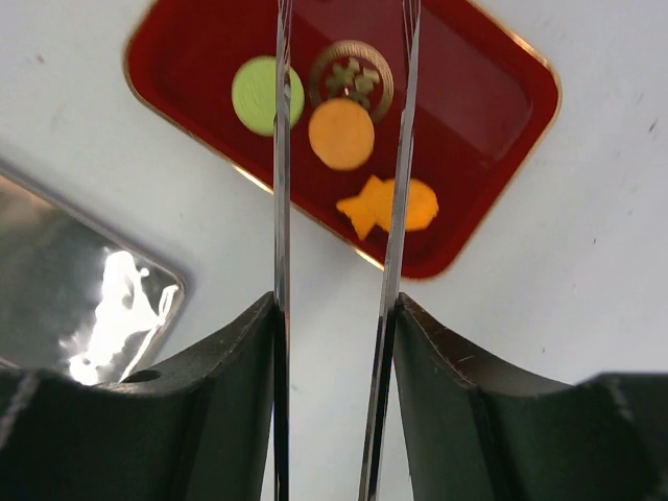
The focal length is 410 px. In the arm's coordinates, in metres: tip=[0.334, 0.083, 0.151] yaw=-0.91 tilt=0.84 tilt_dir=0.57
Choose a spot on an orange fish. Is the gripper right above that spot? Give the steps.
Orange fish: pixel (367, 209)
Where the gripper would land: (318, 267)
Gap right in the picture ≈ 0.030 m
Gap up in the picture ≈ 0.039 m
Picture right, in the arm's axes = (cos(yaw), sin(yaw)) = (cos(-0.91), sin(-0.91)) = (0.614, -0.790)
Picture up, in the arm's axes = (-sin(yaw), cos(yaw)) = (0.790, 0.614)
Move = gap right * picture right + gap up * picture up = 0.030 * (0.614, -0.790) + 0.039 * (0.790, 0.614) = (0.049, 0.000) m
New position = tip + move = (0.334, 0.083) + (0.049, 0.000) = (0.383, 0.083) m
Length of the move = sqrt(0.049^2 + 0.000^2) = 0.049 m
Lined up (within 0.02 m)? 0.049 >= 0.02, so no
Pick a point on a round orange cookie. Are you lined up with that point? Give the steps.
Round orange cookie: pixel (341, 135)
Where the gripper would land: (318, 267)
Gap right in the picture ≈ 0.014 m
Gap up in the picture ≈ 0.085 m
Picture right, in the arm's axes = (cos(yaw), sin(yaw)) = (cos(-0.91), sin(-0.91)) = (0.614, -0.790)
Picture up, in the arm's axes = (-sin(yaw), cos(yaw)) = (0.790, 0.614)
Move = gap right * picture right + gap up * picture up = 0.014 * (0.614, -0.790) + 0.085 * (0.790, 0.614) = (0.076, 0.041) m
New position = tip + move = (0.334, 0.083) + (0.076, 0.041) = (0.410, 0.124) m
Length of the move = sqrt(0.076^2 + 0.041^2) = 0.086 m
Lined up (within 0.02 m)? 0.086 >= 0.02, so no
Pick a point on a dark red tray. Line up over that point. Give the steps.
Dark red tray: pixel (487, 91)
Where the gripper would land: (318, 267)
Gap right in the picture ≈ 0.113 m
Gap up in the picture ≈ 0.117 m
Picture right, in the arm's axes = (cos(yaw), sin(yaw)) = (cos(-0.91), sin(-0.91)) = (0.614, -0.790)
Picture up, in the arm's axes = (-sin(yaw), cos(yaw)) = (0.790, 0.614)
Move = gap right * picture right + gap up * picture up = 0.113 * (0.614, -0.790) + 0.117 * (0.790, 0.614) = (0.162, -0.017) m
New position = tip + move = (0.334, 0.083) + (0.162, -0.017) = (0.496, 0.066) m
Length of the move = sqrt(0.162^2 + (-0.017)^2) = 0.163 m
Lined up already (within 0.02 m)? 0.163 >= 0.02, so no
